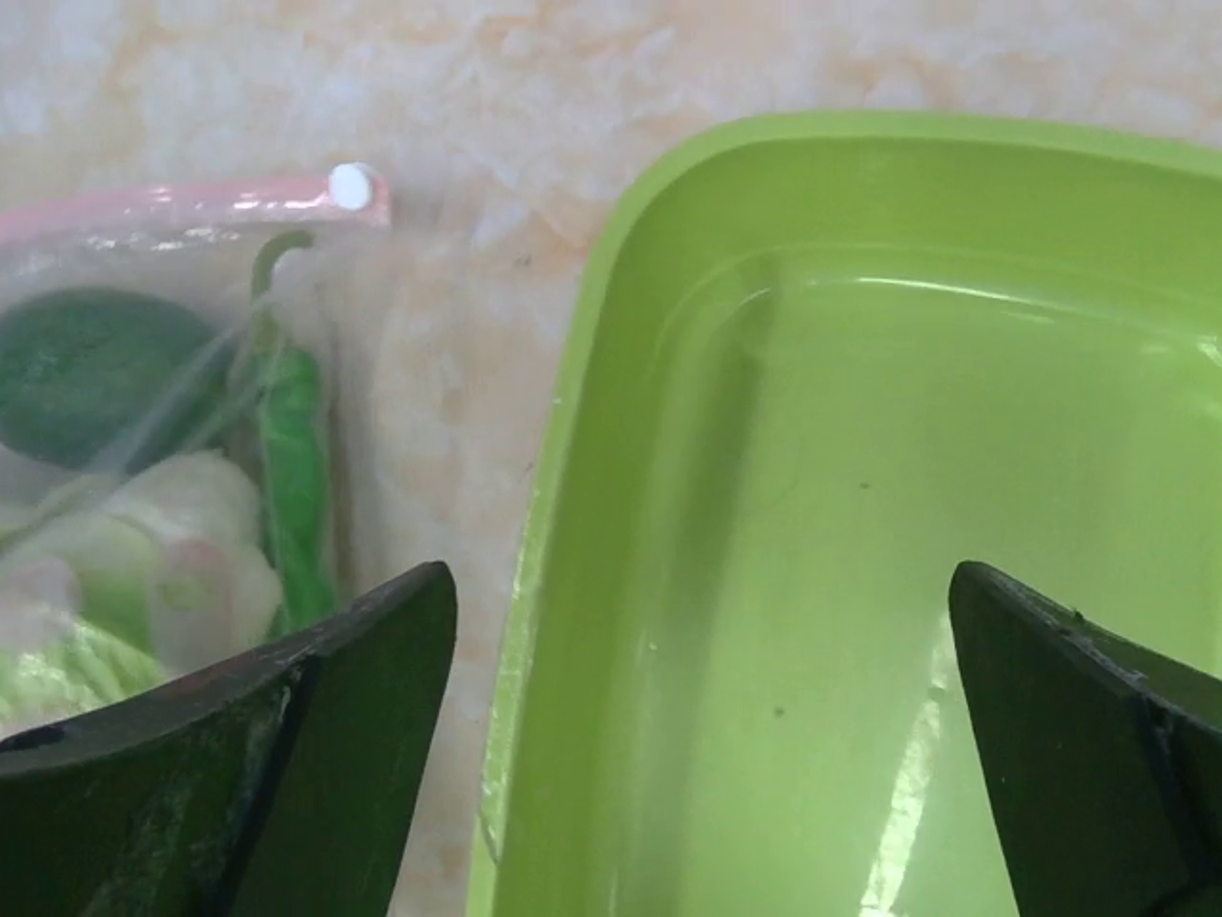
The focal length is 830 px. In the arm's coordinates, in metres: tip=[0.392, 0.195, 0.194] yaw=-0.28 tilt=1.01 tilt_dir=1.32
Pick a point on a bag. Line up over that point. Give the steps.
Bag: pixel (126, 354)
Going straight down, the gripper lands at: (730, 581)
Error right in the image ≈ -0.214 m
Error up in the image ≈ 0.079 m
Image right, in the arm's axes = (cos(yaw), sin(yaw)) = (cos(-0.28), sin(-0.28)) = (0.961, -0.276)
Image up, in the arm's axes = (-sin(yaw), cos(yaw)) = (0.276, 0.961)
Move = error right × image right + error up × image up = -0.214 × (0.961, -0.276) + 0.079 × (0.276, 0.961) = (-0.184, 0.135) m
New position = tip + move = (0.392, 0.195) + (-0.184, 0.135) = (0.208, 0.330) m
Distance to move = √((-0.184)² + 0.135²) = 0.228 m
Lined up already (within 0.02 m)? 0.228 ≥ 0.02, so no
